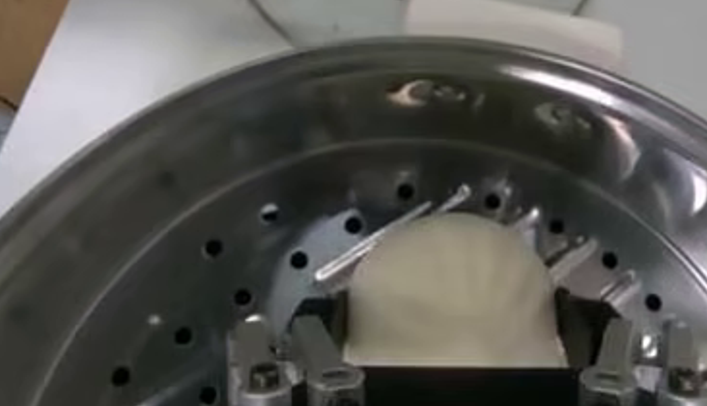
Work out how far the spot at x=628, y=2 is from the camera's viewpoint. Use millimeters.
approximately 448 millimetres

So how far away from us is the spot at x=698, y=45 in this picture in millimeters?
approximately 437 millimetres

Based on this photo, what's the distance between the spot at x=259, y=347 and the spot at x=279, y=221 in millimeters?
approximately 91 millimetres

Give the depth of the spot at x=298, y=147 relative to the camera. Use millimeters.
approximately 246 millimetres

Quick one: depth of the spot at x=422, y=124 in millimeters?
approximately 240 millimetres

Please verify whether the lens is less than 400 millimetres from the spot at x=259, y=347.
yep

